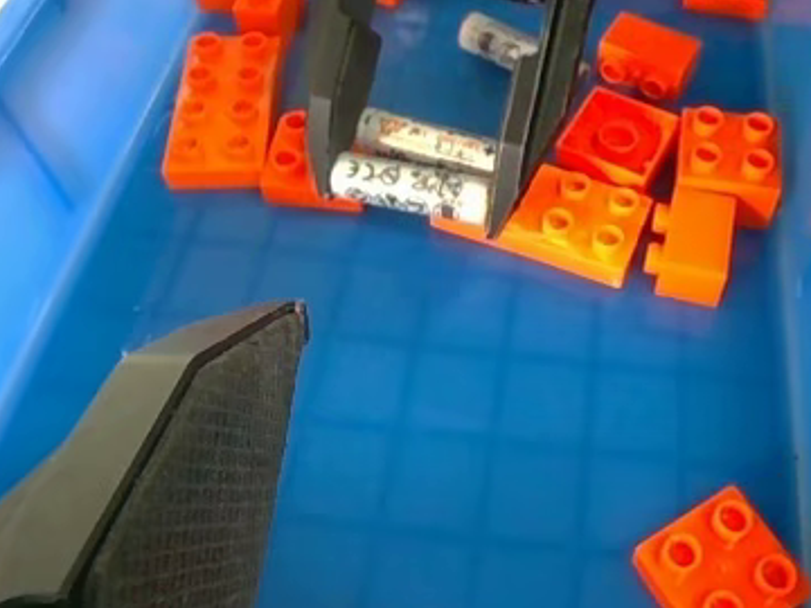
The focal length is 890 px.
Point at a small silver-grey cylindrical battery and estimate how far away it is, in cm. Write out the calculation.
Pixel: (377, 181)
Opposite edges: (331, 172), (488, 201)
Apparent size = sqrt((488 - 331)^2 + (201 - 172)^2) = 160 px
Actual size ≈ 4.5 cm
Depth = focal length * actual size / apparent size = 890 * 4.5 / 160 = 25.0 cm
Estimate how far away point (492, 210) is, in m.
0.243
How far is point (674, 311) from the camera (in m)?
0.246
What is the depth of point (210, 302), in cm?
24.3
